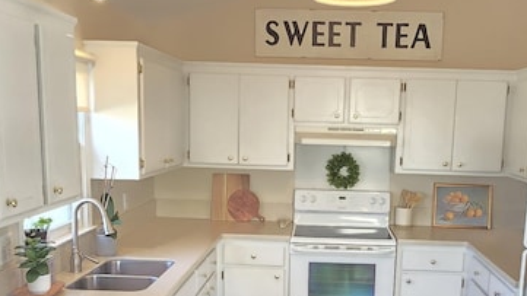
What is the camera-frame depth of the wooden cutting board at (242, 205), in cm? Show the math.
Edge pixels: (227, 205), (260, 205)
Physical span across the view: about 28.0 cm
Apparent span = 260 - 227 = 33 px
Focal length: about 510 px
Distance from the camera = focal length * physical span / apparent span = 510 * 28.0 / 33 = 432.7 cm
